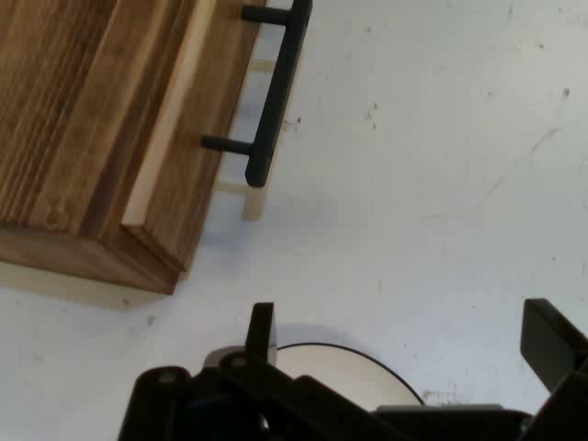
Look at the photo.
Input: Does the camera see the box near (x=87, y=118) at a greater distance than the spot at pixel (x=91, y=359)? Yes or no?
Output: No
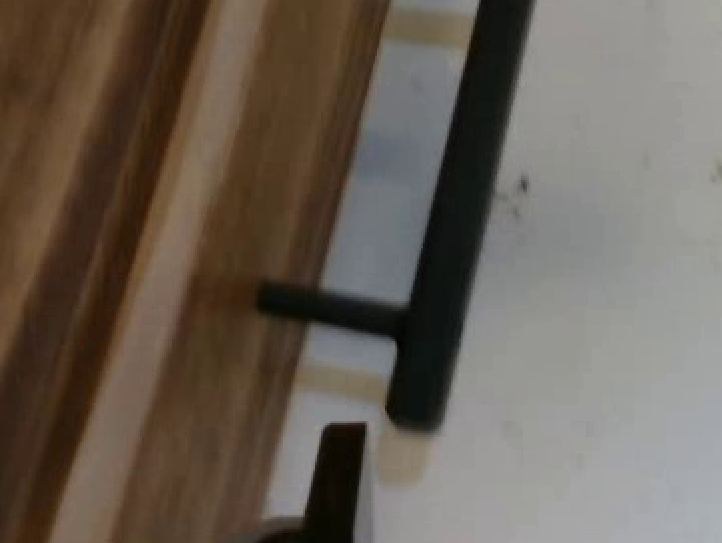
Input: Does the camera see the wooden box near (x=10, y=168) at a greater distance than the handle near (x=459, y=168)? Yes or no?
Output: No
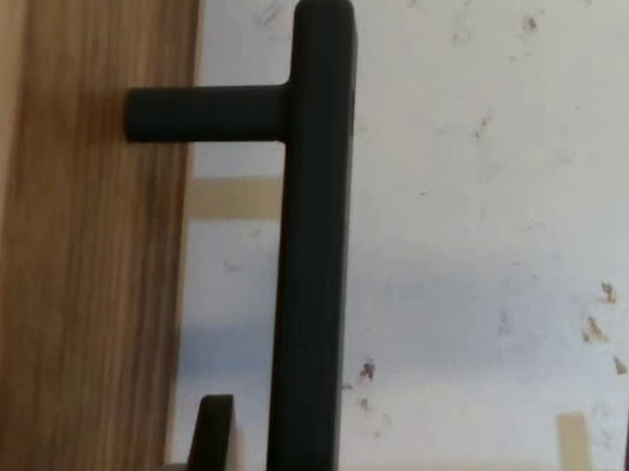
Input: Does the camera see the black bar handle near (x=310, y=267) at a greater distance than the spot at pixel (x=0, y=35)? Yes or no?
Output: Yes
